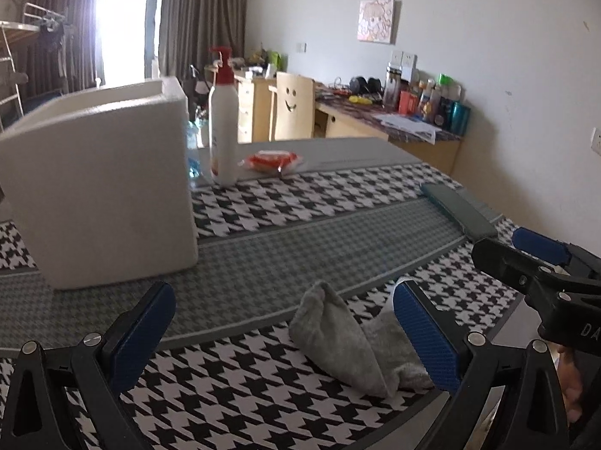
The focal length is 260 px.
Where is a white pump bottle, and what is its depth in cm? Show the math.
Pixel: (223, 131)
Edges: (209, 116), (238, 116)
Apparent size = 238 − 209 = 29 px
Real size ≈ 3.9 cm
Depth = focal length × real size ÷ apparent size = 260 × 3.9 ÷ 29 = 35.0 cm
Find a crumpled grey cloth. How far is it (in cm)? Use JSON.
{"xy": [346, 344], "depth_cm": 17.2}
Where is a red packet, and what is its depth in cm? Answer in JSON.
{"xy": [273, 161], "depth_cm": 42.5}
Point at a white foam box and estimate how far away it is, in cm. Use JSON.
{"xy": [101, 186], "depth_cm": 16.2}
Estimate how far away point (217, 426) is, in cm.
12.4
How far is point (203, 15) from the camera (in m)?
2.807
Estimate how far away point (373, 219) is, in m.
0.347
